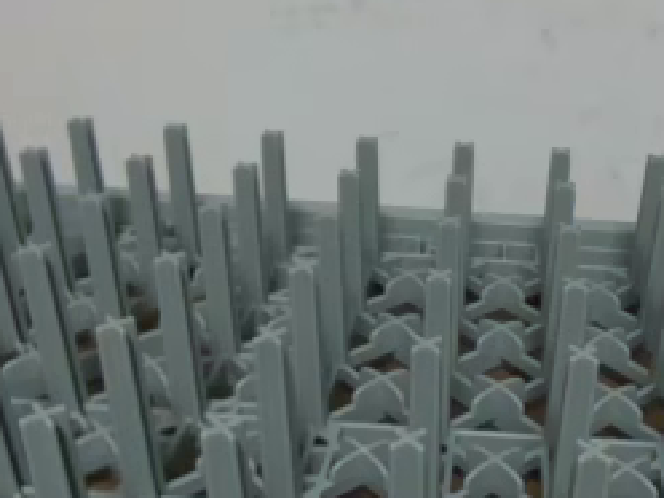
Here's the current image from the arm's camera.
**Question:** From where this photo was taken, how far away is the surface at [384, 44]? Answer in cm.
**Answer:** Roughly 58.9 cm

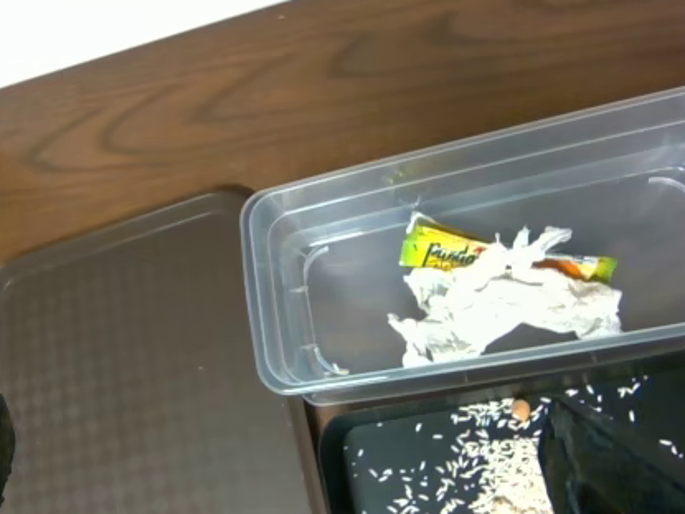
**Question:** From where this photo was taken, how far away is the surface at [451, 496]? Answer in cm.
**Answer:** Roughly 37.4 cm

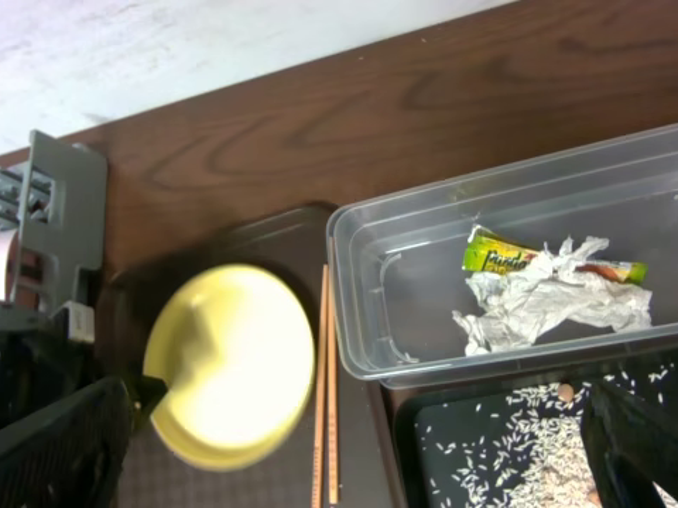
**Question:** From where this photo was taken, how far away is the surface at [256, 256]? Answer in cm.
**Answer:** Roughly 48.5 cm

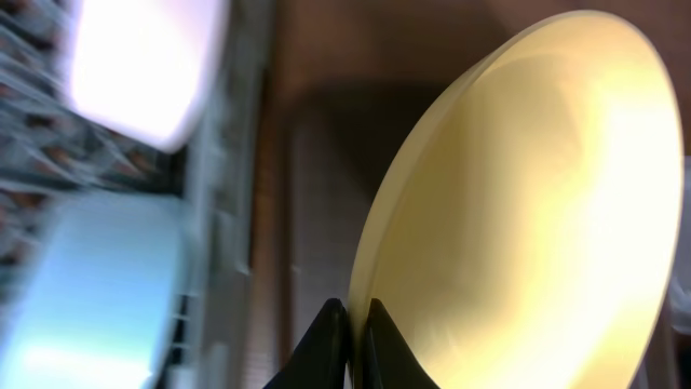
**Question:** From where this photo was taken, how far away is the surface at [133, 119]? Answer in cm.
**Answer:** Roughly 17.3 cm

